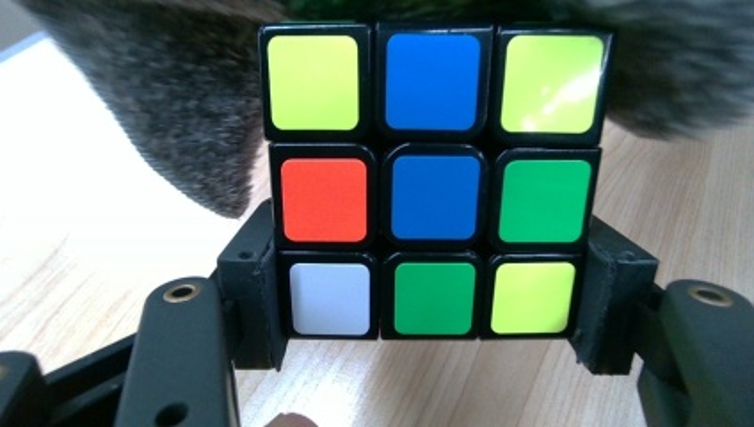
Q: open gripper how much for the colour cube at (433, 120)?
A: 62 mm
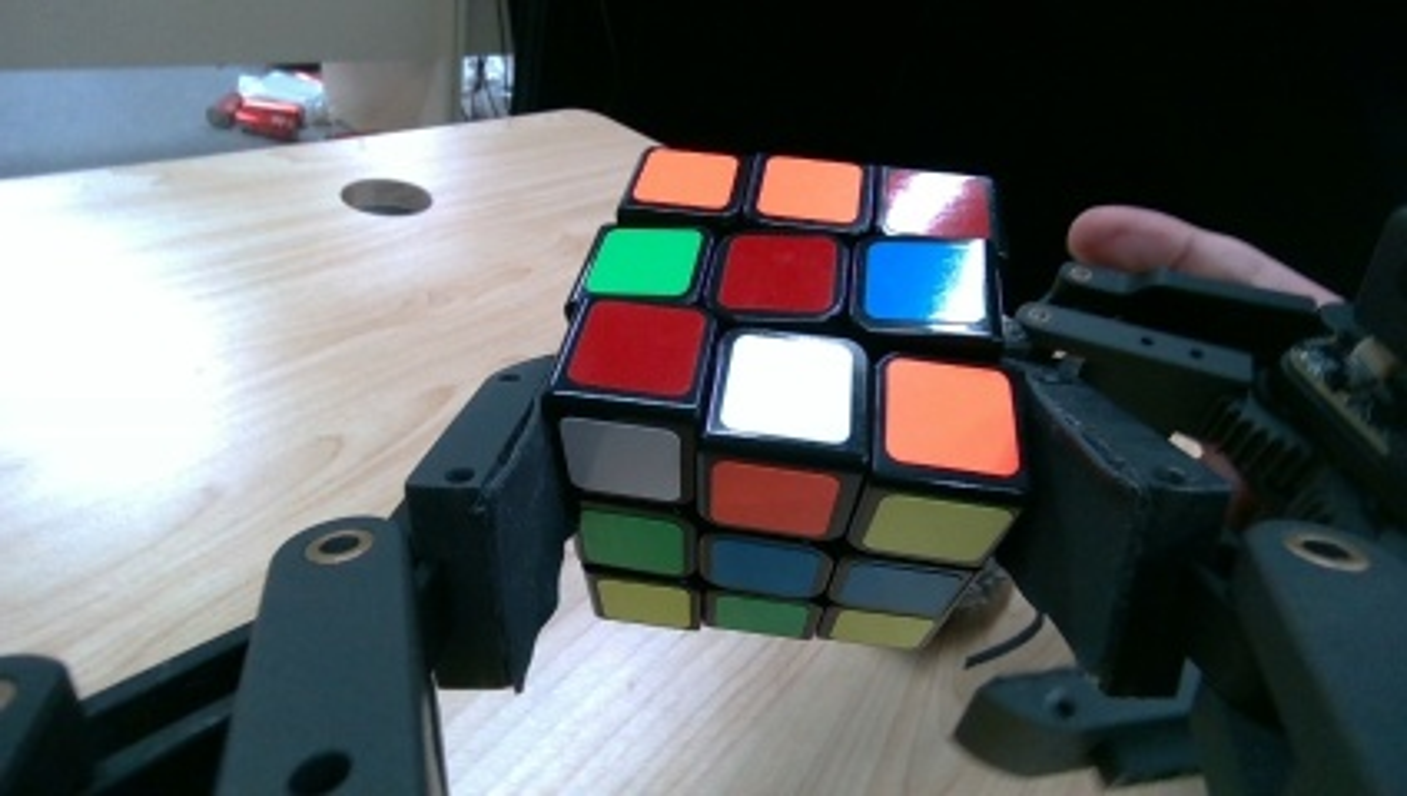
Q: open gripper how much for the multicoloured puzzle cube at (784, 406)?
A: 59 mm
